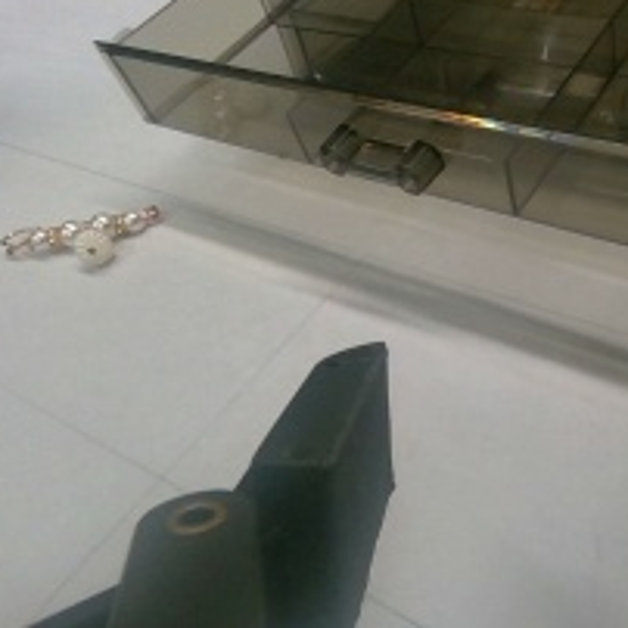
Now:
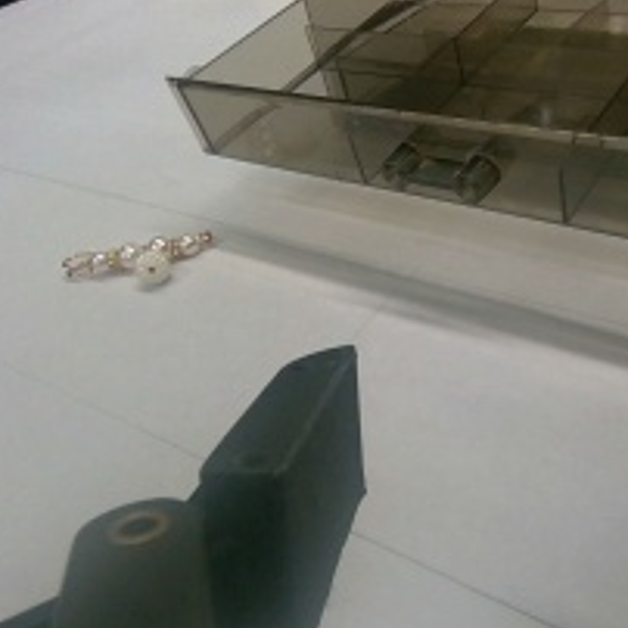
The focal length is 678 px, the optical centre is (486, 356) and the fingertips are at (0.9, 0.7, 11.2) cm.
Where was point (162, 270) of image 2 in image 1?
[103, 252]
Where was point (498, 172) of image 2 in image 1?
[442, 161]
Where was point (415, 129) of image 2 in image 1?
[356, 109]
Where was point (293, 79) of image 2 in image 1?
[232, 45]
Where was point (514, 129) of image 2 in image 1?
[457, 118]
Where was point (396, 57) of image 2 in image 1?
[352, 13]
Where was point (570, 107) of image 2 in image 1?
[531, 76]
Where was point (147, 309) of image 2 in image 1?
[90, 293]
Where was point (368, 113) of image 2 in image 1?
[307, 90]
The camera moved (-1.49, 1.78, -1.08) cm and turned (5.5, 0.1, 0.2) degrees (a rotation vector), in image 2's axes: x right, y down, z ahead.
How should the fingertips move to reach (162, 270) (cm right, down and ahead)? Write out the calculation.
Match in image 1: (103, 252)
Lens distortion: small
Without the rotation = (103, 252) rotated by (-5.5, -0.1, -0.2) degrees = (105, 319)
Disparity in x = 105 - 162 = -57 px
Pixels from centre = 105 - 486 = -381 px
Depth = (focal length × move right - pixels from centre × move ahead) / disparity = (678 × (-1.49) - (-381) × (-1.08)) / (-57) = (-1010.22 - 411.48) / (-57) = -1421.7 / (-57) = 24.9 cm
Right of the camera = (x - centre x) × depth / focal length = (162 - 486) × 24.9 / 678 = -11.9 cm
Down from the camera = (y - centre y) × depth / focal length = (270 - 356) × 24.9 / 678 = -3.2 cm
Offset = (right, down, depth) - fingertips = (-11.9, -3.2, 24.9) - (0.9, 0.7, 11.2) = (-12.8, -3.9, 13.7) cm
Would the fingertips close on that exact spot? no
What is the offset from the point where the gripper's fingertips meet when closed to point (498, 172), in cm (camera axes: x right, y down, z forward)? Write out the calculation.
Match in image 1: (442, 161)
Lens distortion: small
Without the rotation = (442, 161) rotated by (-5.5, -0.1, -0.2) degrees = (441, 230)
Disparity in y = 230 - 172 = 58 px
Pixels from centre = 230 - 356 = -126 px
Depth = (focal length × move down - pixels from centre × move ahead) / disparity = (678 × 1.78 - (-126) × (-1.08)) / 58 = (1206.84 - 136.08) / 58 = 1070.76 / 58 = 18.5 cm
Right of the camera = (x - centre x) × depth / focal length = (498 - 486) × 18.5 / 678 = 0.3 cm
Down from the camera = (y - centre y) × depth / focal length = (172 - 356) × 18.5 / 678 = -5.0 cm
Offset = (right, down, depth) - fingertips = (0.3, -5.0, 18.5) - (0.9, 0.7, 11.2) = (-0.6, -5.7, 7.3) cm
Would the fingertips close on that exact spot? no
